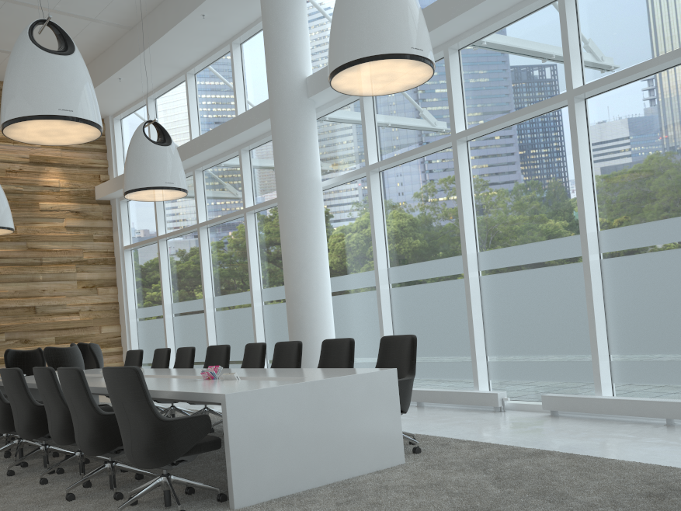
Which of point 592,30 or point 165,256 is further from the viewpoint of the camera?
point 165,256

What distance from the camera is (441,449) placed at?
5581 millimetres

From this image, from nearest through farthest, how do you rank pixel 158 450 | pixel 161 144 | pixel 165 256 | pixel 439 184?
pixel 158 450
pixel 439 184
pixel 161 144
pixel 165 256

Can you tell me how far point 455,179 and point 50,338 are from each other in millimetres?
10036

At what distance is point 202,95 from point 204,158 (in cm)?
139

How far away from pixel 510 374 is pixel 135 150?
5.65m

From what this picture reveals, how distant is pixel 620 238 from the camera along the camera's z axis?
6.66m

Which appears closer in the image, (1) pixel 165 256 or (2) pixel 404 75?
(2) pixel 404 75

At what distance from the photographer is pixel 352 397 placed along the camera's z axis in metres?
4.91

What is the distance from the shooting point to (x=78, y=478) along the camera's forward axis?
220 inches

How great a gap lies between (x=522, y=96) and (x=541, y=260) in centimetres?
178

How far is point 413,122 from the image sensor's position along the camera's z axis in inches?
354

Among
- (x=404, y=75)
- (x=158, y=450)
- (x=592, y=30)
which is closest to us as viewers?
(x=158, y=450)

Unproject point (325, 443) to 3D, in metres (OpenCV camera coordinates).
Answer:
(-0.10, 1.30, 4.71)

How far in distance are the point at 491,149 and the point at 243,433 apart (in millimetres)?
4921

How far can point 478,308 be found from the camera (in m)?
8.05

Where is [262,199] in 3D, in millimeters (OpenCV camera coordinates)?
(-1331, -935, 11755)

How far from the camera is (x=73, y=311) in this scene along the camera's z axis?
48.2 ft

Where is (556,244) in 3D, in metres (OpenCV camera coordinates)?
(2.25, -0.11, 7.26)

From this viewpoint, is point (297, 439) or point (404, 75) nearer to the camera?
point (297, 439)

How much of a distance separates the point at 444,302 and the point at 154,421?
5.07 meters

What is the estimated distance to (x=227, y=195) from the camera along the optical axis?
495 inches

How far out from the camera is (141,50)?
12.4m
